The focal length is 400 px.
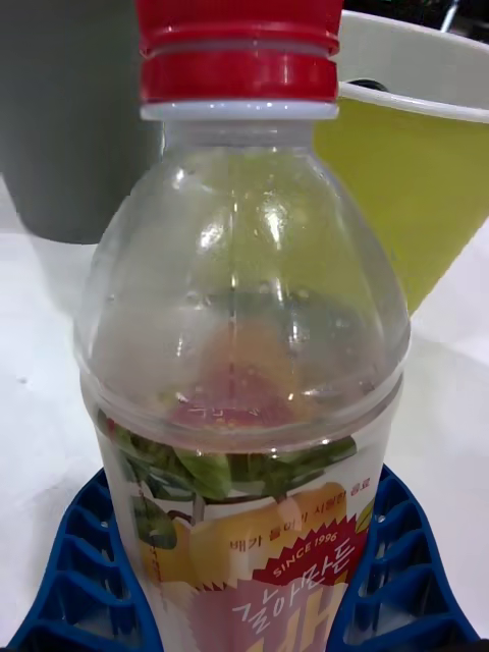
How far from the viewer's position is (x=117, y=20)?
0.945 ft

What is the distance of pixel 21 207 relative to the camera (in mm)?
405

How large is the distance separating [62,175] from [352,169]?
29.4cm

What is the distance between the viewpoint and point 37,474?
252mm

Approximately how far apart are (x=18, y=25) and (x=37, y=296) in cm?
20.3

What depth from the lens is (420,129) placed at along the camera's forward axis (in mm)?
148

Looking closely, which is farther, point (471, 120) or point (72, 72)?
point (72, 72)

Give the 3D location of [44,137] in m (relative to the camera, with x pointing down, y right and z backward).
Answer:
(-0.161, -0.164, -0.332)

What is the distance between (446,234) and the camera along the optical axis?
188 mm

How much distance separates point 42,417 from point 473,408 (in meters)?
0.343

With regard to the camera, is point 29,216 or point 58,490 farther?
point 29,216

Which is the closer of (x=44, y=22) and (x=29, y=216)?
(x=44, y=22)

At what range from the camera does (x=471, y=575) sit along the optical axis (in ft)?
0.810

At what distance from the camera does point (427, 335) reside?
1.297 feet

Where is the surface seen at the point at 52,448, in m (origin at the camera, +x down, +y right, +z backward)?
(0.080, -0.125, -0.266)

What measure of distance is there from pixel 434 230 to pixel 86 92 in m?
0.285

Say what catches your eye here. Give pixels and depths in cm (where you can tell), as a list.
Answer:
- green bin (409,184): 16.6 cm
- plastic bottle (239,336)
- gray bin (71,123): 32.7 cm

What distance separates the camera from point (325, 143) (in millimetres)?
162
